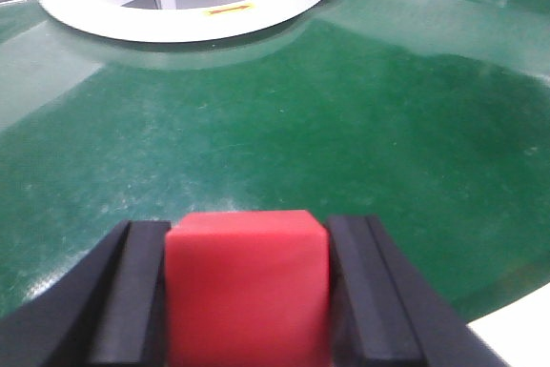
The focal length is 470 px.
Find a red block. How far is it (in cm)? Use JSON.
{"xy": [247, 273], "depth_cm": 9.9}
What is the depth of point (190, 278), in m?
0.10
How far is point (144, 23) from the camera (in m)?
0.68
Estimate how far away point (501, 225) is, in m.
0.44
